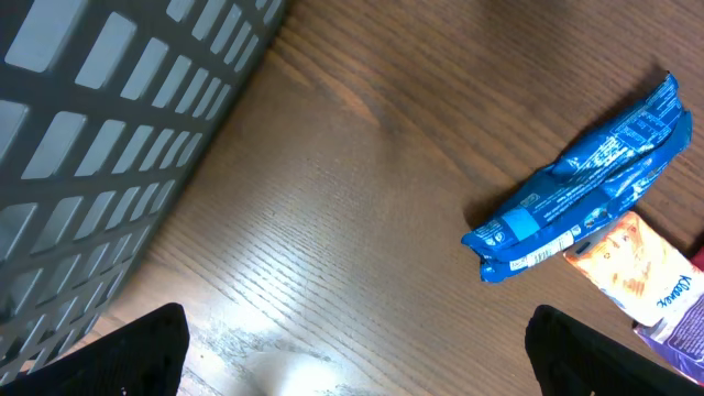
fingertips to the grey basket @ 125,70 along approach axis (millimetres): 69
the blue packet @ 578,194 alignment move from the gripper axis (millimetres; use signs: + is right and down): (161, 37)
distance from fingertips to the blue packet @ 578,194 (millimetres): 230
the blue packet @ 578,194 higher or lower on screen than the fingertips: higher
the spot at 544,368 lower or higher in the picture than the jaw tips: lower
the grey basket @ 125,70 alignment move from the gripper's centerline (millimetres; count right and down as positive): (-85, -57)
